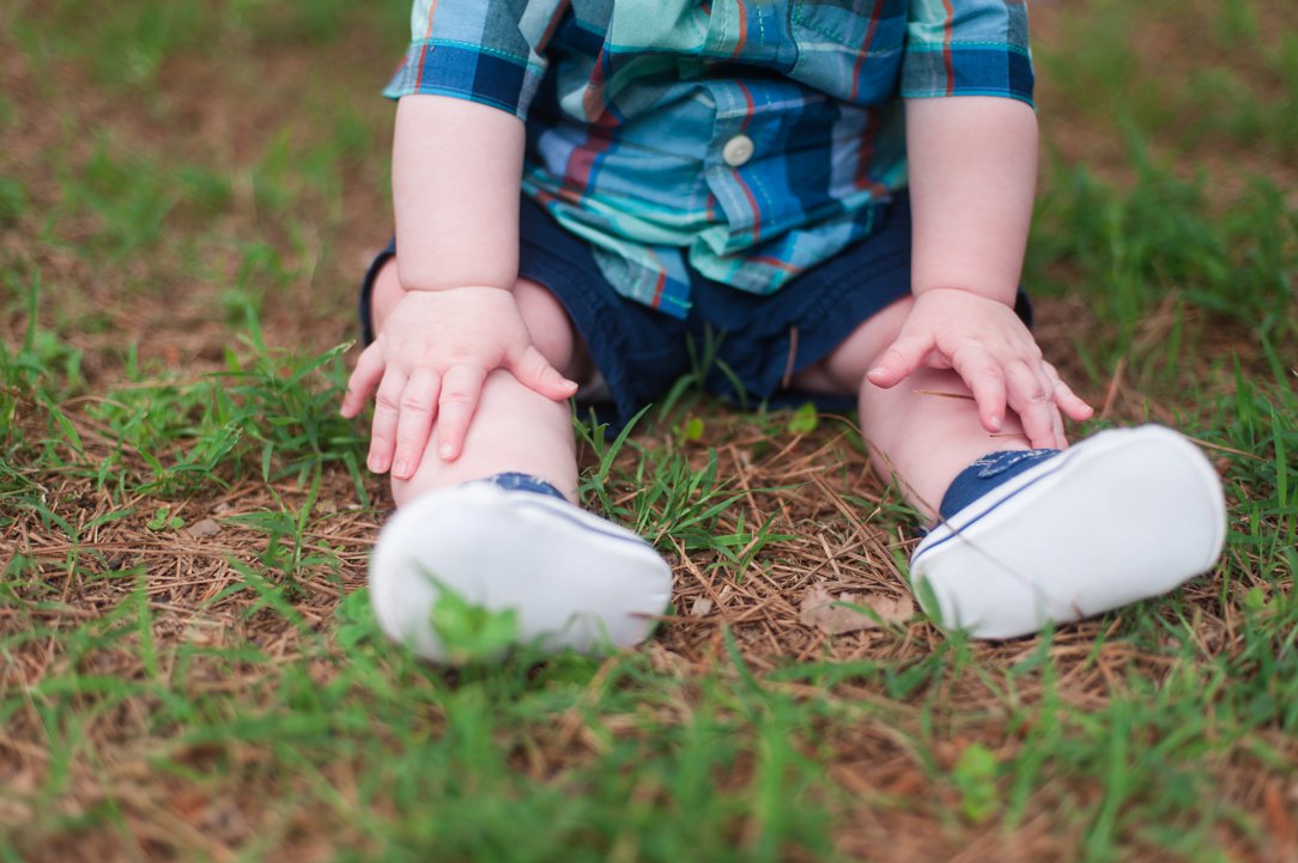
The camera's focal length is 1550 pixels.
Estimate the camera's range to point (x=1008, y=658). About 53 centimetres from the camera.
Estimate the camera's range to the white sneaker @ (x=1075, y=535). About 51 centimetres from the camera.
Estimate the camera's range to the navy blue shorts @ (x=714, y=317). About 67 centimetres from the camera.
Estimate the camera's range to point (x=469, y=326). About 58 centimetres from the camera.
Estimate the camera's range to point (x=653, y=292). About 66 centimetres from the camera.
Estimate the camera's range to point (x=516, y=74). About 62 centimetres from the camera.
